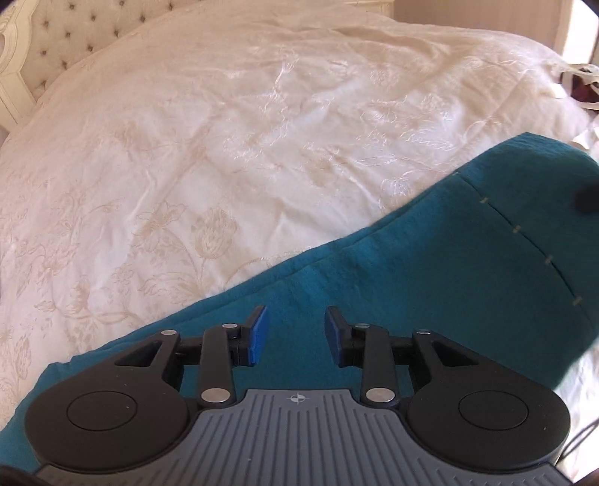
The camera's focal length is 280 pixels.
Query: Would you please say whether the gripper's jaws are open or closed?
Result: They are open.
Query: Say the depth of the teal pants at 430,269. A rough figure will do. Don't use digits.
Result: twenty-one centimetres
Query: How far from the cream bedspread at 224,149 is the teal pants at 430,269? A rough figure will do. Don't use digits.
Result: twenty-eight centimetres
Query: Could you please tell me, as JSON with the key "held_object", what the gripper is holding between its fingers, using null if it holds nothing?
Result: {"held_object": null}
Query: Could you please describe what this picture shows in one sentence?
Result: A black and grey two-fingered gripper is in front of a piece of teal fabric lying on a bed with a cream, floral-patterned bedspread and a tufted headboard.
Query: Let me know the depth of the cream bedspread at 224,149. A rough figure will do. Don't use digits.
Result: thirty-four centimetres
